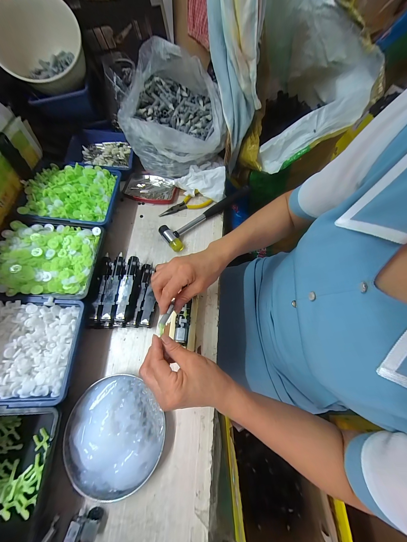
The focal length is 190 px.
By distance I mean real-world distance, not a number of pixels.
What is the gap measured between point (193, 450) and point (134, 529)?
115 mm

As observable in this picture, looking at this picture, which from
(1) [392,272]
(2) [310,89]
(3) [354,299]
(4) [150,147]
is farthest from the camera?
(2) [310,89]

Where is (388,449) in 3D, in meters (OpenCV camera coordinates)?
(0.171, 0.165, 0.173)

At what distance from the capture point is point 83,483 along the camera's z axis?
0.257 meters

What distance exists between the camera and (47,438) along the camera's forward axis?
0.933 feet

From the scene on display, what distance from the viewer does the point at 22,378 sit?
265 mm

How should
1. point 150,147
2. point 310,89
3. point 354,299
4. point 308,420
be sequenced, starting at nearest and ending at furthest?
point 354,299
point 308,420
point 150,147
point 310,89

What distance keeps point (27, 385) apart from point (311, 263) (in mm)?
426

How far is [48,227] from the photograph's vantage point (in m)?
0.345

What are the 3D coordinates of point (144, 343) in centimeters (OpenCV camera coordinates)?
(-10.4, 12.9, 33.1)

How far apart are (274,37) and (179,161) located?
0.420 meters

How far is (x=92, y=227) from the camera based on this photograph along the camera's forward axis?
0.354 meters

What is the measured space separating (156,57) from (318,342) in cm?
58.5

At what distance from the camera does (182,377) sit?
0.204 meters

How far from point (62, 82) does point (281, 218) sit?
0.534m

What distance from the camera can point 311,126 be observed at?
0.372 meters

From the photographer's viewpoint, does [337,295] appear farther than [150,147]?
No

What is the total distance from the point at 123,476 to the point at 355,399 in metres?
0.309

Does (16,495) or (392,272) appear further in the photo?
(16,495)

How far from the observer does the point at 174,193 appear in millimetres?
455

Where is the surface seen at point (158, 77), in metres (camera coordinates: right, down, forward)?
(-0.102, -0.442, 0.428)

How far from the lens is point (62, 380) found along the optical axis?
26.8 cm

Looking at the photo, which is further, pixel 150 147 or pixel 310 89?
pixel 310 89
